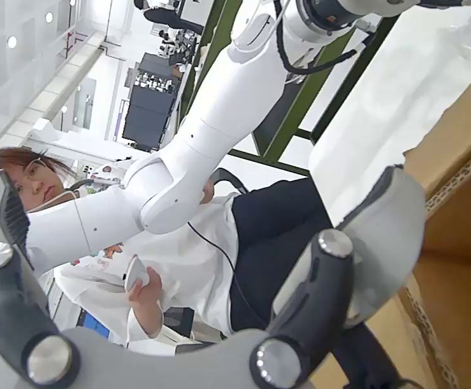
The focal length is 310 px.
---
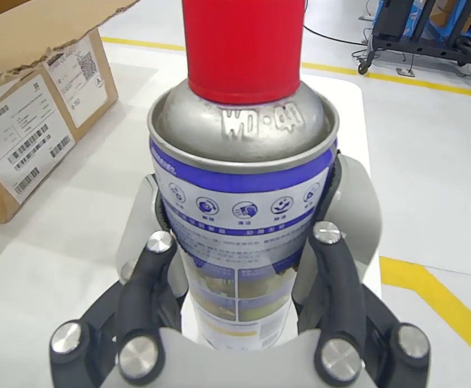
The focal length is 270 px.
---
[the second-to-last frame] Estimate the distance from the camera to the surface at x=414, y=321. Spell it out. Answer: Six inches.
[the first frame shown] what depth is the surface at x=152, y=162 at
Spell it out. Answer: Nineteen inches.
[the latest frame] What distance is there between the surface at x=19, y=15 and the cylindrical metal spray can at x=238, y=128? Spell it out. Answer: Ten inches.
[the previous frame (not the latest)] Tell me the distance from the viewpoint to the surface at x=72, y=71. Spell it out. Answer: Two hundred twenty-four inches.
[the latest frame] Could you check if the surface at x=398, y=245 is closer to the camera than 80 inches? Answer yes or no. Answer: Yes.
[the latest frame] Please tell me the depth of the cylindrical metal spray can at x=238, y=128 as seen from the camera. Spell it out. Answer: Three inches.
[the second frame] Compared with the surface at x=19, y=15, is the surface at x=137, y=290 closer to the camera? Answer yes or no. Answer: Yes.
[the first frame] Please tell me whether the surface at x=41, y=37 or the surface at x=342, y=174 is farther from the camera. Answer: The surface at x=41, y=37.
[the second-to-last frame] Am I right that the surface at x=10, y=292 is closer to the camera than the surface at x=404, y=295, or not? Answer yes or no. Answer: Yes.
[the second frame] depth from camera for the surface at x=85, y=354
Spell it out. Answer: Three inches.
